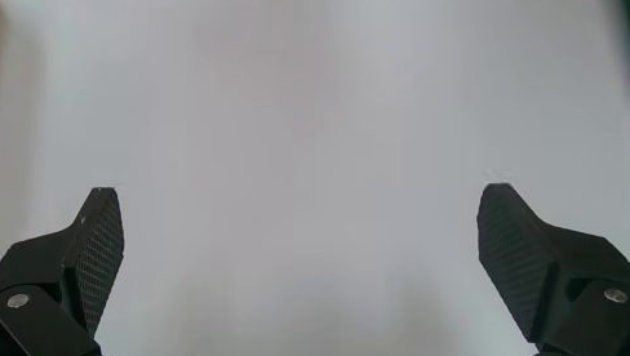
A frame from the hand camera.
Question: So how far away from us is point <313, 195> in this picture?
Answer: Roughly 20.7 in.

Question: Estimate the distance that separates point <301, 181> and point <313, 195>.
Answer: Roughly 0.7 in.

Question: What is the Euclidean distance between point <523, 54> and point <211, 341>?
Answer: Roughly 15.7 in.

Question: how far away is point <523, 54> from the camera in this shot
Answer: Roughly 22.1 in.

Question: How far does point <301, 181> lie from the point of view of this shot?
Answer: Roughly 20.9 in.

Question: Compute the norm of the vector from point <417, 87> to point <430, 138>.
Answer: Roughly 2.2 in.

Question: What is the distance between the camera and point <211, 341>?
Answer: Roughly 19.1 in.

